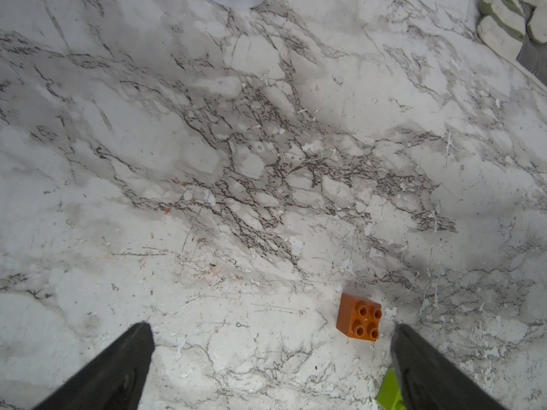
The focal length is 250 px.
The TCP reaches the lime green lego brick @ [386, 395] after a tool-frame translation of 11 centimeters to the right, 18 centimeters down and 7 centimeters forward.
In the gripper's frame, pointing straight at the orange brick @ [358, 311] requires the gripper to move down.
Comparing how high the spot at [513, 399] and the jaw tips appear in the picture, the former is lower.
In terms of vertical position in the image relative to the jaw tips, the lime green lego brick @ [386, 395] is further down.
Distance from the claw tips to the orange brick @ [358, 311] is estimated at 15 centimeters.
